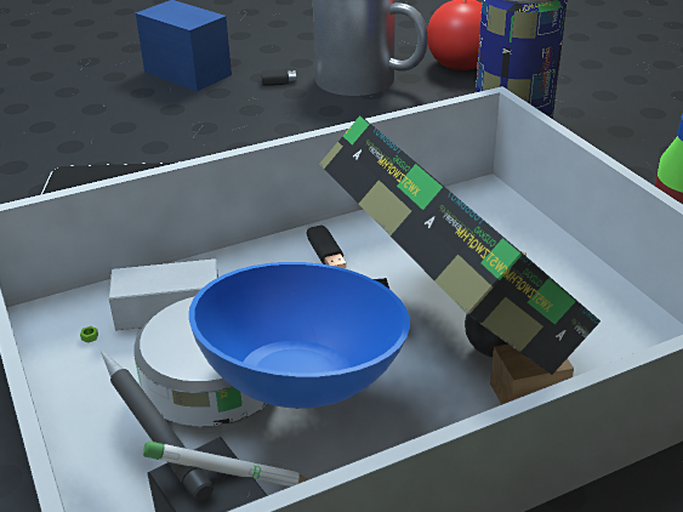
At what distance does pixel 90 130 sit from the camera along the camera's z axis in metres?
0.816

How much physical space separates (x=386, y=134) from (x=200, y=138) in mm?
208

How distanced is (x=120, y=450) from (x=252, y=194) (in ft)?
0.712

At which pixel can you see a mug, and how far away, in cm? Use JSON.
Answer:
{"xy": [359, 33], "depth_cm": 83.0}

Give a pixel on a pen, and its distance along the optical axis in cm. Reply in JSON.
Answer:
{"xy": [157, 427], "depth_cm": 44.6}

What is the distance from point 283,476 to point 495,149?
1.219 ft

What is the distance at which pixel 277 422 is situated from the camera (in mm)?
509

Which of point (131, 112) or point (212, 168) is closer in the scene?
point (212, 168)

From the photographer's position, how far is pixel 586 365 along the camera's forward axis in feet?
1.777

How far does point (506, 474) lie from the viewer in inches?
17.04

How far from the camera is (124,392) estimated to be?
468 mm

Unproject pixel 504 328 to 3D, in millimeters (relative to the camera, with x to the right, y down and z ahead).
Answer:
(80, 36, 443)

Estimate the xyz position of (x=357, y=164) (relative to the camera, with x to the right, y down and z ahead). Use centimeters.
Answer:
(0.9, -5.4, 52.8)

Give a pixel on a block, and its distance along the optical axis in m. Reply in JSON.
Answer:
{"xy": [185, 44], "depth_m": 0.859}

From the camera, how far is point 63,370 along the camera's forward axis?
0.549 m

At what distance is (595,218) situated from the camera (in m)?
0.625

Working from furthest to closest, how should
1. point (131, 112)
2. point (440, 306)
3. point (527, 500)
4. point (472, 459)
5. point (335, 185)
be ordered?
point (131, 112) → point (335, 185) → point (440, 306) → point (527, 500) → point (472, 459)

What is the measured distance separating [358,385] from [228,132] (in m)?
0.423

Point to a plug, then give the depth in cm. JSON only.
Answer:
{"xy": [325, 246], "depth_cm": 63.4}

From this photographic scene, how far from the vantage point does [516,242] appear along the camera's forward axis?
2.137 ft

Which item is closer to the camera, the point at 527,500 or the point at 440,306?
the point at 527,500
